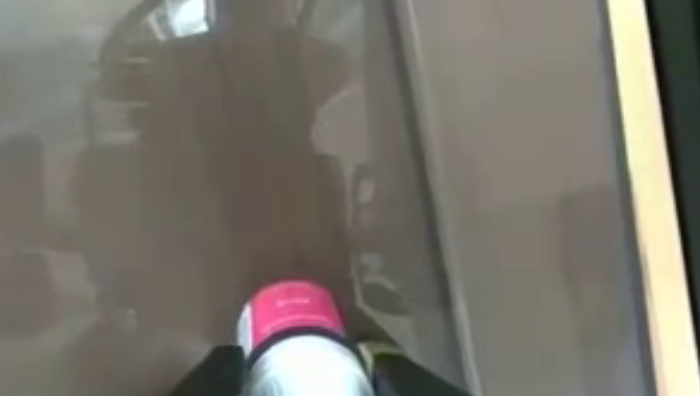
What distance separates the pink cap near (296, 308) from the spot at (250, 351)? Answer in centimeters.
0.9 centimeters.
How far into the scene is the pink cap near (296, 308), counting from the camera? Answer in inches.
4.4 inches.
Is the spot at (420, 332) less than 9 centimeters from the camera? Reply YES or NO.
NO.
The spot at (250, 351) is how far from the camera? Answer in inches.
4.3 inches.
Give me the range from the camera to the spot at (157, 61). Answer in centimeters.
13.4 centimeters.
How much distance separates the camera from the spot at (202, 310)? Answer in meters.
0.142 meters.
